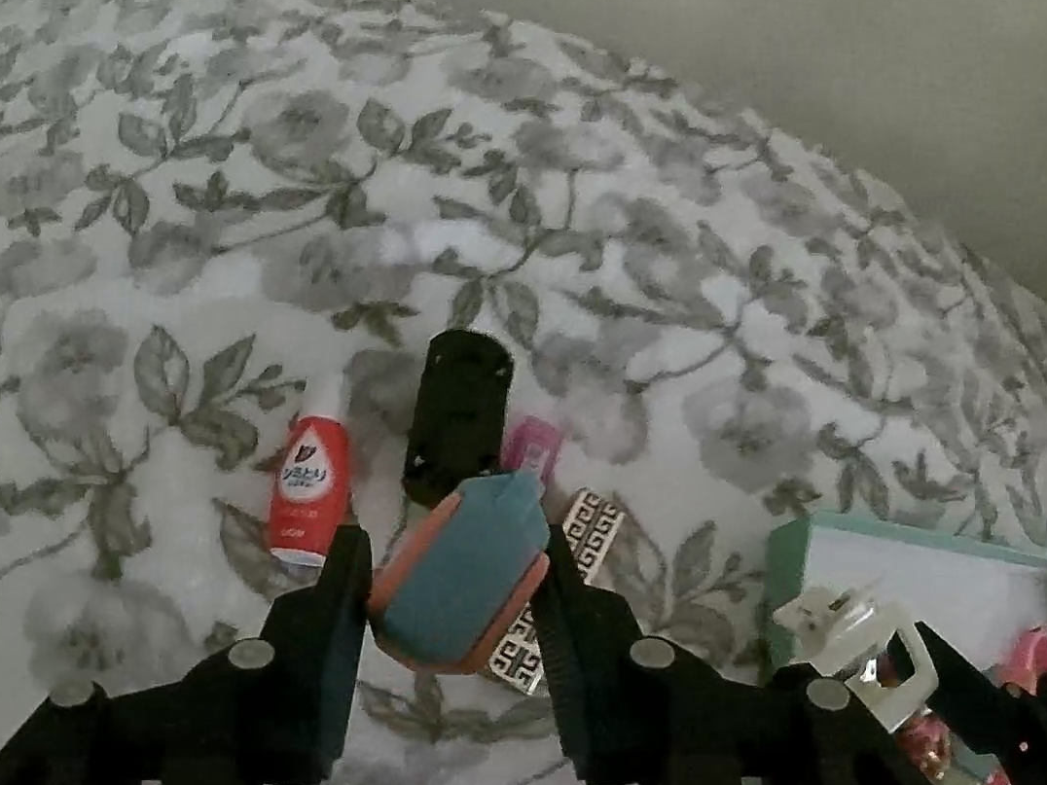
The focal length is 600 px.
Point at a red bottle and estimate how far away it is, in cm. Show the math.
Position in the image: (310, 490)
Opposite edges: (279, 468), (351, 475)
Size in the image = sqrt((351 - 279)^2 + (475 - 468)^2) = 72 px
Real size ≈ 2.6 cm
Depth = focal length * real size / size in the image = 600 * 2.6 / 72 = 21.7 cm
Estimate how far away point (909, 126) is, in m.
0.36
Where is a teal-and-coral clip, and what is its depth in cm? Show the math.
Position in the image: (456, 583)
Opposite edges: (399, 660), (533, 472)
Size in the image = sqrt((533 - 399)^2 + (660 - 472)^2) = 231 px
Real size ≈ 4.3 cm
Depth = focal length * real size / size in the image = 600 * 4.3 / 231 = 11.2 cm
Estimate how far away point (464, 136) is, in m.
0.32
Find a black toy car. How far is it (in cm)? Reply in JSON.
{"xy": [456, 416], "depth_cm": 22.0}
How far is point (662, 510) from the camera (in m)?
0.24
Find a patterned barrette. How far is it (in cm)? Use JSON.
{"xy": [594, 536], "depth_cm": 21.6}
